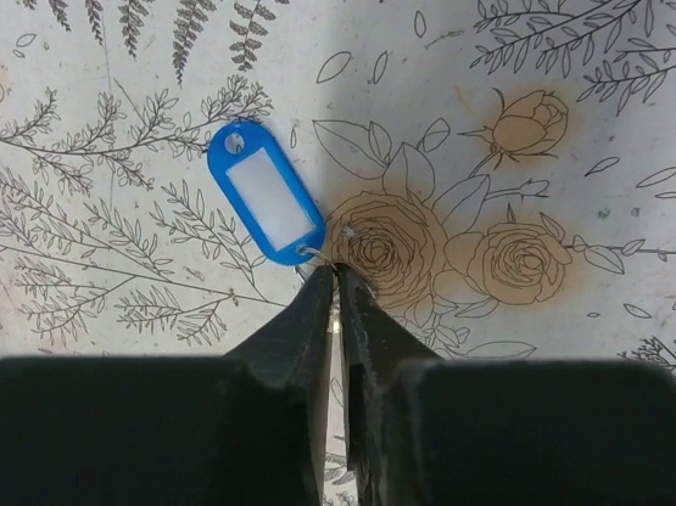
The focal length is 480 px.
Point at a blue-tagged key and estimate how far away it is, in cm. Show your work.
Pixel: (273, 202)
Endpoints: (224, 126), (308, 259)
Size in pixels = √((308 - 224)² + (259 - 126)²) = 157 px
True size ≈ 5.0 cm
Distance from the camera = focal length × true size / size in pixels = 480 × 5.0 / 157 = 15.3 cm
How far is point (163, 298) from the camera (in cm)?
17.8
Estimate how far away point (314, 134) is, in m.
0.14
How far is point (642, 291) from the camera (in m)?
0.13
